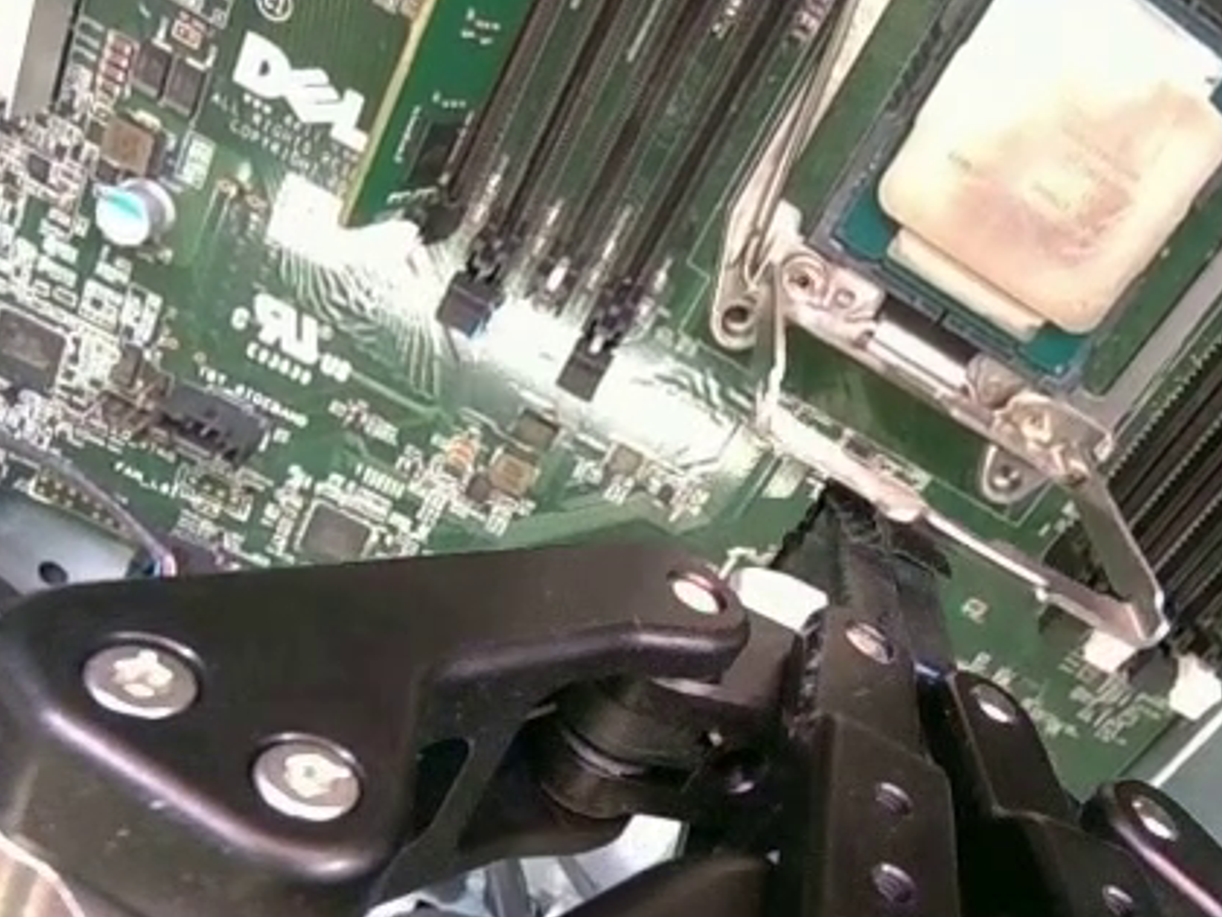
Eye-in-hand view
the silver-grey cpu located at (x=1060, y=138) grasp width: 4.3 centimetres
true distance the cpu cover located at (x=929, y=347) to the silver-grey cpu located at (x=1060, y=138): 3.7 centimetres
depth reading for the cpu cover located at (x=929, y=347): 19.0 centimetres
